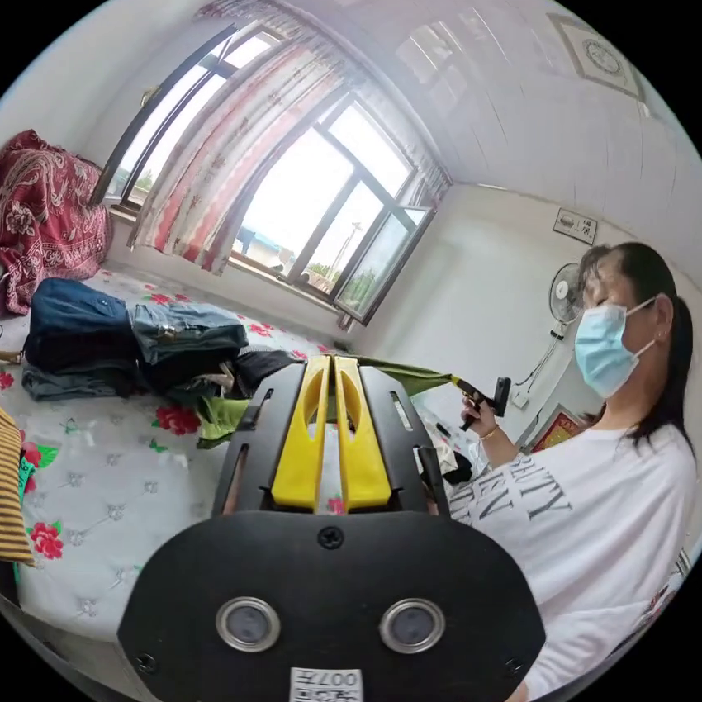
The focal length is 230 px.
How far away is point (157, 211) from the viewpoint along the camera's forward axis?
1.201 meters

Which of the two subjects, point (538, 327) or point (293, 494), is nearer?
point (293, 494)

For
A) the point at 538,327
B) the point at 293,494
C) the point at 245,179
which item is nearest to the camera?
the point at 293,494

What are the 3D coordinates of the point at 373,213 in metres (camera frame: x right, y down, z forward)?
(0.302, -1.733, 2.653)

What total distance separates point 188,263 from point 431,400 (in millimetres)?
2683

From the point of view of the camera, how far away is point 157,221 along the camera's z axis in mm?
1232

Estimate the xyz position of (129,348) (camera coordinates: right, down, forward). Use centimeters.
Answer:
(-76.1, -1.4, 57.5)

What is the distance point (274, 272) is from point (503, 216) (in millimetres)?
2626

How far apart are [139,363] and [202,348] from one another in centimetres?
24.8

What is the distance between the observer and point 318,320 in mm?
2646

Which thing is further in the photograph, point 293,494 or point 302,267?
point 302,267

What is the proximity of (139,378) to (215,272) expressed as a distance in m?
1.364

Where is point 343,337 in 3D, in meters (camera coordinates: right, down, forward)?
(-0.091, -0.180, 3.006)

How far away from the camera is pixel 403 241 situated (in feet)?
8.866

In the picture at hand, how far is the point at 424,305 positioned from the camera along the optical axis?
8.465 feet

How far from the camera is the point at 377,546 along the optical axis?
0.043 m

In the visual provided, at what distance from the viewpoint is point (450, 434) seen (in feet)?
6.365

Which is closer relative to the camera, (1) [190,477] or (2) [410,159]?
(1) [190,477]

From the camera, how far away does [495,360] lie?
2.053 m

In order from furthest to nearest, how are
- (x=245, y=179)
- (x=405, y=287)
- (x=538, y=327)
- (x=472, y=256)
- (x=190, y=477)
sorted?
(x=405, y=287) > (x=472, y=256) > (x=538, y=327) > (x=245, y=179) > (x=190, y=477)

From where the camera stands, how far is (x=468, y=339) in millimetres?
2244

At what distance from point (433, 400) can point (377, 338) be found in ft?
3.375

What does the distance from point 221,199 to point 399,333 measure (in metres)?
2.285
